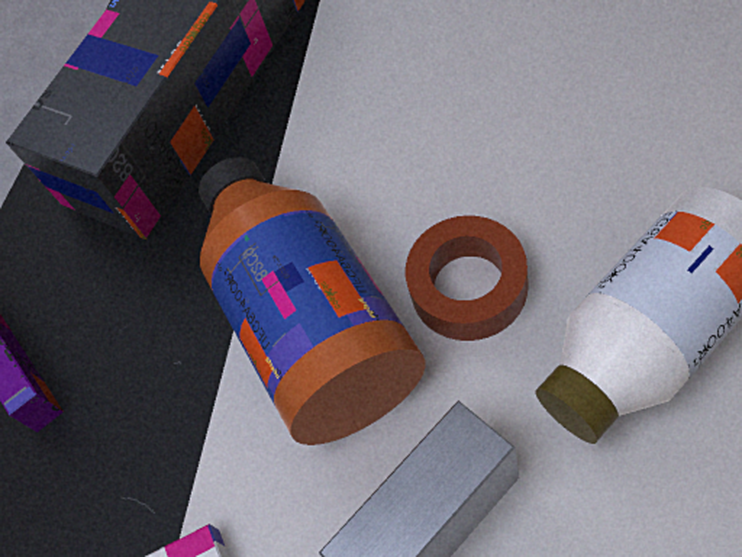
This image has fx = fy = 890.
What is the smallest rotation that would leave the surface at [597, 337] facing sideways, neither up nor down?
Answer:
55 degrees
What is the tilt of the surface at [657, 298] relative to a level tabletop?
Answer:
3 degrees
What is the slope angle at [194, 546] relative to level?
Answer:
0 degrees
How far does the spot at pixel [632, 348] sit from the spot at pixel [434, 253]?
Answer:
0.10m
